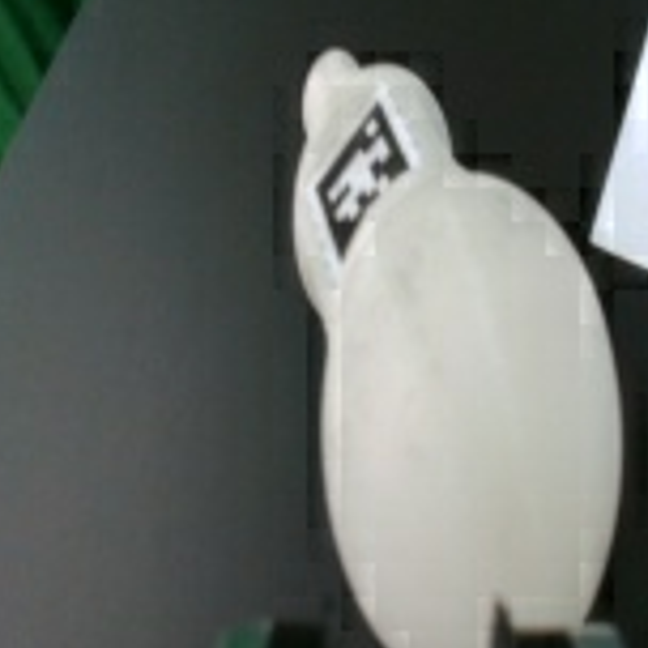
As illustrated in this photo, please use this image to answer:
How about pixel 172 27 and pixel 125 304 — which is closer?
pixel 125 304

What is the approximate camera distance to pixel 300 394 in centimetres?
20.0

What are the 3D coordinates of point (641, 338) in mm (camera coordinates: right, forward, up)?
(78, 160, -2)

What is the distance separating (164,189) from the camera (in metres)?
0.257

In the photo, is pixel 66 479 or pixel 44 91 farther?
pixel 44 91

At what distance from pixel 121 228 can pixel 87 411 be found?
4.4 cm

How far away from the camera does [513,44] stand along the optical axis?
0.677 ft

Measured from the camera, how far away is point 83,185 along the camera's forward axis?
280 mm

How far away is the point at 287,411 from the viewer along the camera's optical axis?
199 mm

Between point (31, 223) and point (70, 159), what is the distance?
21 mm

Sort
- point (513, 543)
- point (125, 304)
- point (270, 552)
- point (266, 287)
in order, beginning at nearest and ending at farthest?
1. point (513, 543)
2. point (270, 552)
3. point (266, 287)
4. point (125, 304)

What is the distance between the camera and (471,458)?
103 mm

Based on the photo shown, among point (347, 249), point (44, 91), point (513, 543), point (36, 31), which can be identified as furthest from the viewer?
point (36, 31)

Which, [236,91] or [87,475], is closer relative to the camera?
[87,475]

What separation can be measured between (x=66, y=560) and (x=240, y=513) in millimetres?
61

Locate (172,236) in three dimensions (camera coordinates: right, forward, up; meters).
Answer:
(-0.054, 0.246, 0.018)

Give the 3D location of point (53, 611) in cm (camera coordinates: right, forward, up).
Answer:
(-8.2, 21.4, -4.9)

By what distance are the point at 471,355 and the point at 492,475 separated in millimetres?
11

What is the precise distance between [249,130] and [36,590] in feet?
0.361

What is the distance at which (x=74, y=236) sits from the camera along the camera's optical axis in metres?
0.271

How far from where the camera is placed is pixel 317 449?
0.191 m

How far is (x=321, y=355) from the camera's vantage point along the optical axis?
201 mm
